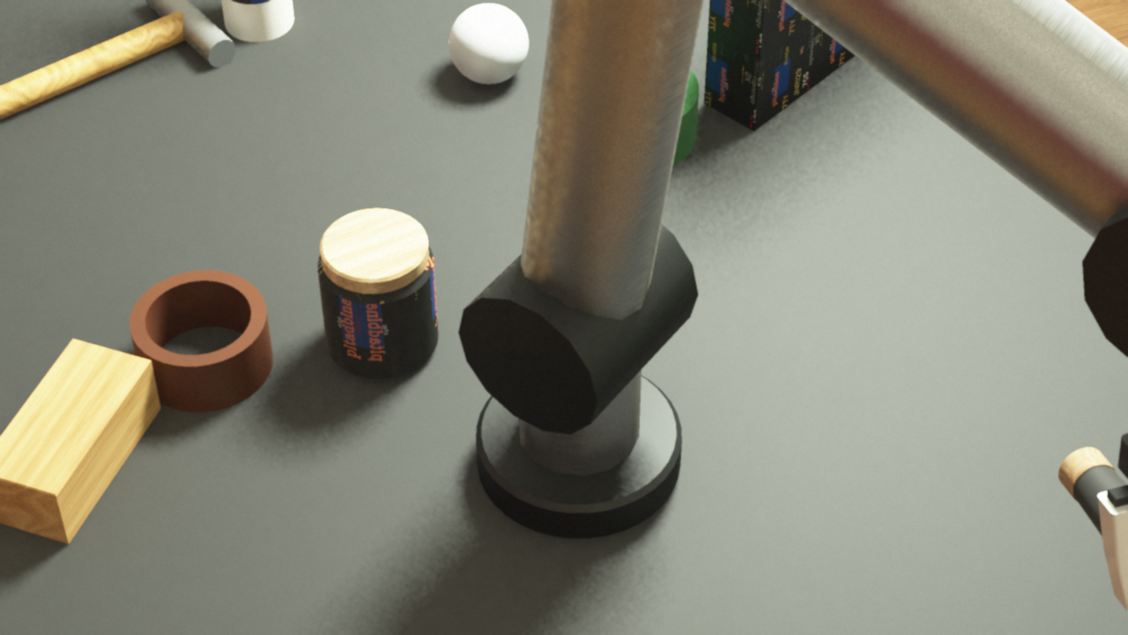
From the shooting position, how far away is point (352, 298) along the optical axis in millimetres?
1490

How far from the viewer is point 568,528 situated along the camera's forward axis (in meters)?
1.432

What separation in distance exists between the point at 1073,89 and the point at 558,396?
1.439 feet

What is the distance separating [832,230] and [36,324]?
614 mm

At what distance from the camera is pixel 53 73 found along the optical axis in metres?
1.764

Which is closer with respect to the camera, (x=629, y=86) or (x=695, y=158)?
(x=629, y=86)

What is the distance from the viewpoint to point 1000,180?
170.3cm

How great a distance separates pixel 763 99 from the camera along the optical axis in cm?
172.9

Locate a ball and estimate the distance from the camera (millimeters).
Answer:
(488, 43), 1743 millimeters

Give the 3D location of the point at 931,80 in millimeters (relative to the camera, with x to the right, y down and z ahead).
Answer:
(182, -117, 1051)

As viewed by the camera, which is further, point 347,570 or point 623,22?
point 347,570

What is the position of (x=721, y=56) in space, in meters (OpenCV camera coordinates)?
(0.128, -0.212, 1.723)

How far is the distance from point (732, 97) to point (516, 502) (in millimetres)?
466

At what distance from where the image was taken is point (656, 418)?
58.05 inches

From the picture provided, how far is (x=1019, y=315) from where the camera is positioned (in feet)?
5.232

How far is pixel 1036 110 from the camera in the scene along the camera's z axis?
1034mm

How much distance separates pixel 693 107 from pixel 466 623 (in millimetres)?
506

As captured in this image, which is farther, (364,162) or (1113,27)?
(1113,27)
